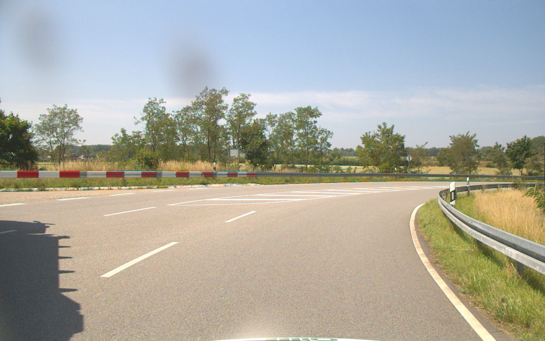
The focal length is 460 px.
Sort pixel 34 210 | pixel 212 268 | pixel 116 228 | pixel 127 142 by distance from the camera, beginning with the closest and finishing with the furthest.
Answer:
pixel 212 268
pixel 116 228
pixel 34 210
pixel 127 142

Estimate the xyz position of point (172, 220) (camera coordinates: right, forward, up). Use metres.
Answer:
(-2.77, 12.11, -1.33)

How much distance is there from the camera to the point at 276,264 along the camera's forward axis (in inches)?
284

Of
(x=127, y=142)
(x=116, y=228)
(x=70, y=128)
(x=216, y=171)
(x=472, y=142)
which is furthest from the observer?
(x=472, y=142)

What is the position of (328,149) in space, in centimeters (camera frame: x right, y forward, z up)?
(531, 4718, 178)

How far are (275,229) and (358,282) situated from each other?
16.7ft

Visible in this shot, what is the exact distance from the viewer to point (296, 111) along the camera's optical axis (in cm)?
4774

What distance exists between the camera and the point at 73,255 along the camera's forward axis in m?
7.40

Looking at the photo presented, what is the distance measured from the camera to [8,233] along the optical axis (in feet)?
30.0

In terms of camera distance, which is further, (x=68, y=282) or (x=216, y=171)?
(x=216, y=171)

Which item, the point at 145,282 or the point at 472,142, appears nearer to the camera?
the point at 145,282

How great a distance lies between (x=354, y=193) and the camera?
91.0ft

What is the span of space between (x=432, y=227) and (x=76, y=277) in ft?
28.1

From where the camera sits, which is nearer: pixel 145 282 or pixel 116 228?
pixel 145 282

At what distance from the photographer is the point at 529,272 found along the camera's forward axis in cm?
595

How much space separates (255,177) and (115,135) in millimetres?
14602

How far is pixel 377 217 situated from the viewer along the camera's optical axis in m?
15.1

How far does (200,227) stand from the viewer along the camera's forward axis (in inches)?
435

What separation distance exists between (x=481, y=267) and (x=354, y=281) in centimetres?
191

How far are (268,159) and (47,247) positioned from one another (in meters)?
34.2

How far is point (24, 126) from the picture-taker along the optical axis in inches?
1463

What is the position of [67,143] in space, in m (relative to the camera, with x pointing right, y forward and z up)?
(-17.25, 37.83, 1.88)

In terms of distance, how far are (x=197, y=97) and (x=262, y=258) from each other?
33855 millimetres
